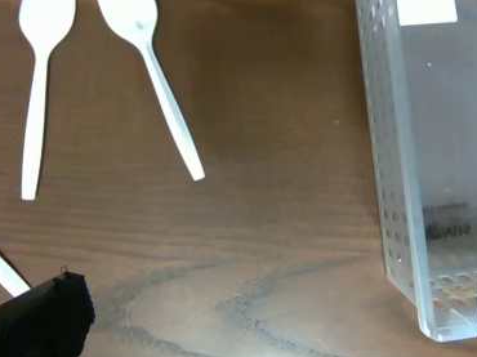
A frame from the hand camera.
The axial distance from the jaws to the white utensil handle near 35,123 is 0.200 m.
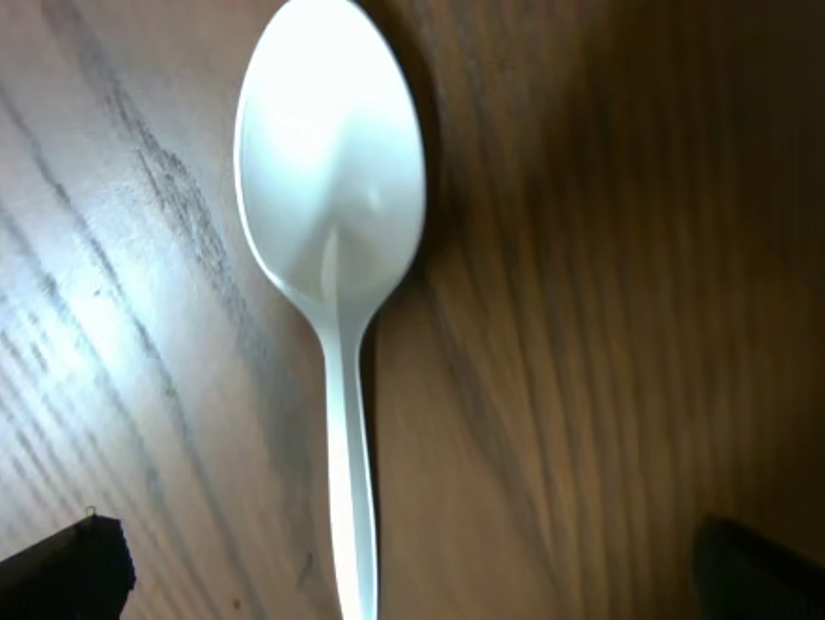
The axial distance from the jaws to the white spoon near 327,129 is 0.063 m.
